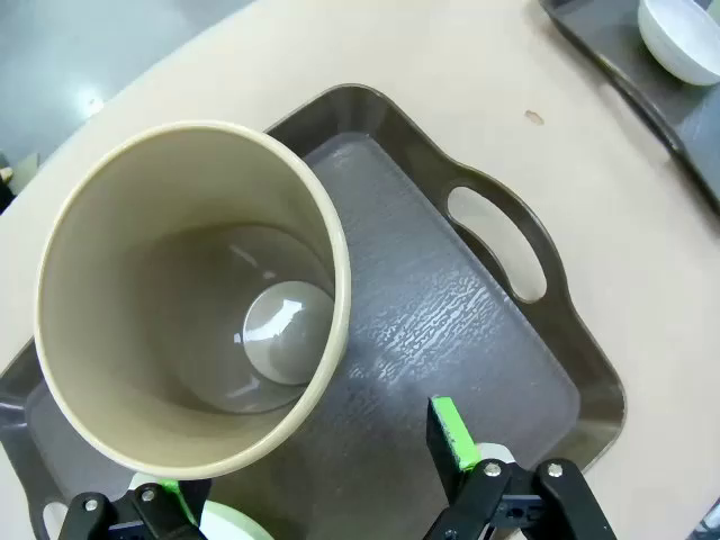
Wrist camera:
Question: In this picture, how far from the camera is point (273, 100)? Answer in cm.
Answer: 28.0 cm

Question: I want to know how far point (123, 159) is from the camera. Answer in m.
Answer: 0.098 m

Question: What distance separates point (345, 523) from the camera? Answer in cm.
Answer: 22.2 cm

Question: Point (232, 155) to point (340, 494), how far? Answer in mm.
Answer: 206 mm

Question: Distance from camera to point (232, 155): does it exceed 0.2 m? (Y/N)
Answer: N

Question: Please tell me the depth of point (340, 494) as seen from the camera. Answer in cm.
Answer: 22.6 cm

